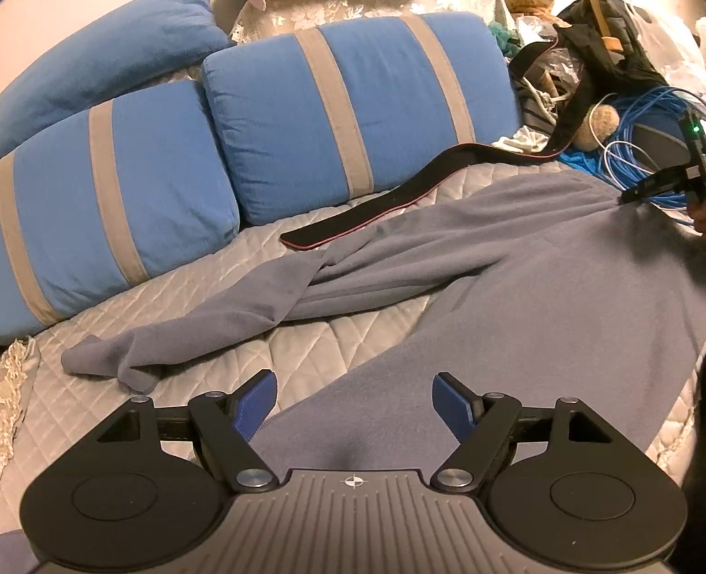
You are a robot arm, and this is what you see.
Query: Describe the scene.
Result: A grey garment is spread loosely over a pale quilted cover, with blue cushions with beige stripes behind it. A black strap lies near the cushions, and a coil of blue cable sits among clutter on the right. Black gripper parts fill the bottom of the view, and another dark gripper touches the fabric at the right edge.
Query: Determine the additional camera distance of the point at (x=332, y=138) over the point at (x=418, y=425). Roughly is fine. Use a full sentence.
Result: Depth-wise, the point at (x=332, y=138) exceeds the point at (x=418, y=425) by 30 cm.
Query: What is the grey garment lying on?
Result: A pale quilted cover
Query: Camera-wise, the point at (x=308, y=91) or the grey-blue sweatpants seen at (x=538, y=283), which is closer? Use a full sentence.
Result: Between the grey-blue sweatpants seen at (x=538, y=283) and the point at (x=308, y=91), the nearer to the camera turns out to be the grey-blue sweatpants seen at (x=538, y=283).
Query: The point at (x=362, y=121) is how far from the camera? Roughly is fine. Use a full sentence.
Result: The distance between the lens and the point at (x=362, y=121) is 50 cm.
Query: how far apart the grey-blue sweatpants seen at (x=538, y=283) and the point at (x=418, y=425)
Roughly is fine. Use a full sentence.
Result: From the grey-blue sweatpants seen at (x=538, y=283) to the point at (x=418, y=425) it is 18 cm.
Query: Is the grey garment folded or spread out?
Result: Spread out, loosely
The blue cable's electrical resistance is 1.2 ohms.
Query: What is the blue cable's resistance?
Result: 1.2 ohms
